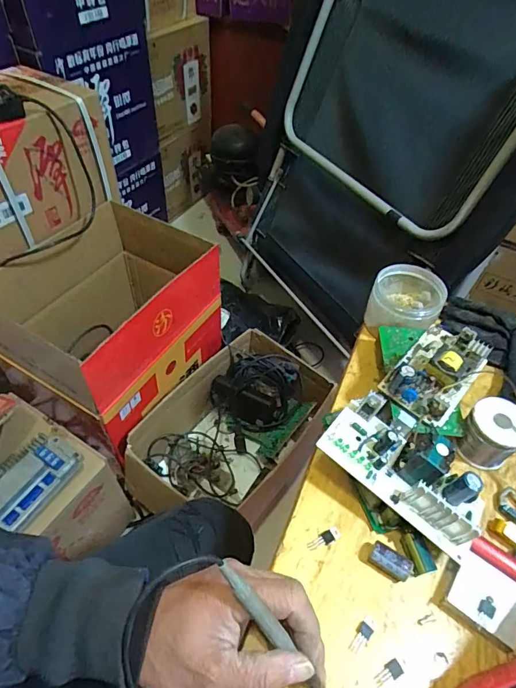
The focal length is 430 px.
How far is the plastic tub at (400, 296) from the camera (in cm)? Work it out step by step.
Endpoints: (368, 297), (447, 296)
True span ~ 9.8 cm
Span in pixels = sqrt((447 - 368)**2 + (297 - 296)**2) = 79 px
Distance = focal length * true span / span in pixels = 430 * 9.8 / 79 = 53.3 cm
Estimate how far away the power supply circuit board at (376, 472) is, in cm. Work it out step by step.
Endpoints: (338, 414), (480, 532)
True span ~ 16.3 cm
Span in pixels = sqrt((480 - 338)**2 + (532 - 414)**2) = 185 px
Distance = focal length * true span / span in pixels = 430 * 16.3 / 185 = 37.9 cm
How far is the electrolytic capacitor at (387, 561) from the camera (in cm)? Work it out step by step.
Endpoints: (370, 548), (411, 575)
True span ~ 4.1 cm
Span in pixels = sqrt((411 - 370)**2 + (575 - 548)**2) = 49 px
Distance = focal length * true span / span in pixels = 430 * 4.1 / 49 = 36.0 cm
